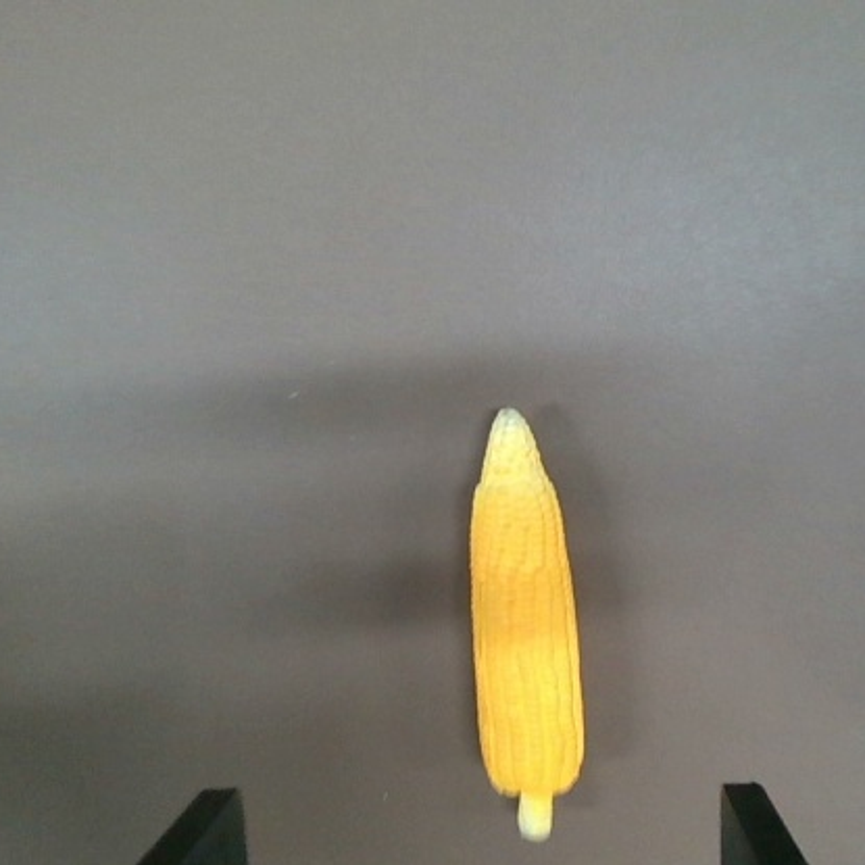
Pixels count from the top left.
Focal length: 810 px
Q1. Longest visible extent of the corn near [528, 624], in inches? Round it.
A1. My estimate is 8 inches.

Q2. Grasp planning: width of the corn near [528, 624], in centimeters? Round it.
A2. Somewhere near 5 centimeters.

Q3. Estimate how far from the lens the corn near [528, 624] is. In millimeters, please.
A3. Looks like 352 millimeters.

